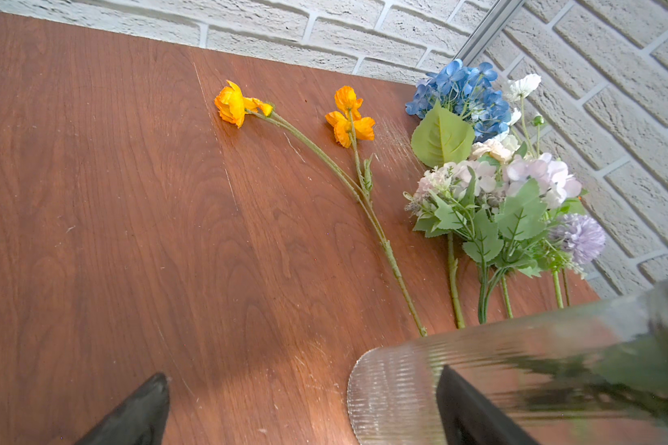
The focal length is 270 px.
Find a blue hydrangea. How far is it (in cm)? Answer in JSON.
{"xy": [458, 87], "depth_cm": 49.0}
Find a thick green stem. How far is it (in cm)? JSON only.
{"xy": [558, 292], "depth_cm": 40.7}
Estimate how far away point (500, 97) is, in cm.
48.8
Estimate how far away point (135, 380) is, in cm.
18.7
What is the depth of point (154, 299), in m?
0.216
